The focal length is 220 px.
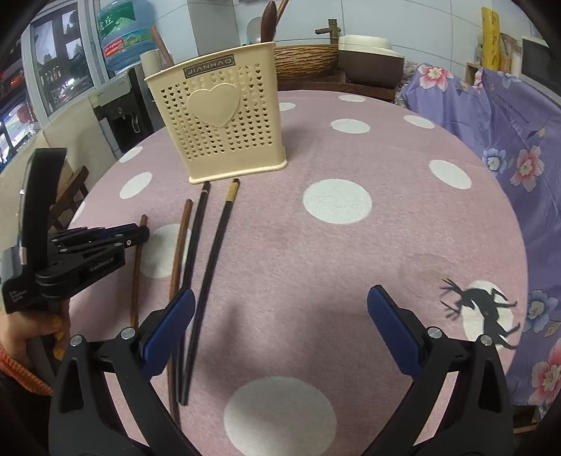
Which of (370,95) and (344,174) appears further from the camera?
(370,95)

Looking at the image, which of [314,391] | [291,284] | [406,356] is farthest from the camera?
[291,284]

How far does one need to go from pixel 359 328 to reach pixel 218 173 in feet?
0.77

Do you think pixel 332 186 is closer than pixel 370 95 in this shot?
Yes

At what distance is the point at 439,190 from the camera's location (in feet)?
0.69

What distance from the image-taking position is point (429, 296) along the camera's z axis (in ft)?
0.44

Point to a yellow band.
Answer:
[232, 192]

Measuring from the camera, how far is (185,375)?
0.12m

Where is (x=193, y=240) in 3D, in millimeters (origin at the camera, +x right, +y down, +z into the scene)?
(-86, 14, 199)

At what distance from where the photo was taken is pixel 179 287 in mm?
170

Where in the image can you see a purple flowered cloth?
(508, 140)

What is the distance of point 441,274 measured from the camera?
14.3 cm

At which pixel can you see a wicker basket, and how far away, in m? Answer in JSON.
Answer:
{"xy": [305, 60], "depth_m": 0.615}

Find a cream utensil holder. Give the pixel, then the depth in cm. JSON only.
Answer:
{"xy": [217, 123], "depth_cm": 21.1}

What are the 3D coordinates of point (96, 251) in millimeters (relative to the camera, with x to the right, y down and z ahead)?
(-139, 19, 118)

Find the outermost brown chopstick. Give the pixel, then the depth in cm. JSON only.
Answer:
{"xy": [137, 274], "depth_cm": 18.2}

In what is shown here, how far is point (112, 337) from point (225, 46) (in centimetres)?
125.5

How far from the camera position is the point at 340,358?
4.67 inches

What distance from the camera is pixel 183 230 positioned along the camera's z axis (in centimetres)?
21.0

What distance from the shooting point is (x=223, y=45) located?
31.29 inches

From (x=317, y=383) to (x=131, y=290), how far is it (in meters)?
0.19

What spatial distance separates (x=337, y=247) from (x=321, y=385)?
0.11 meters
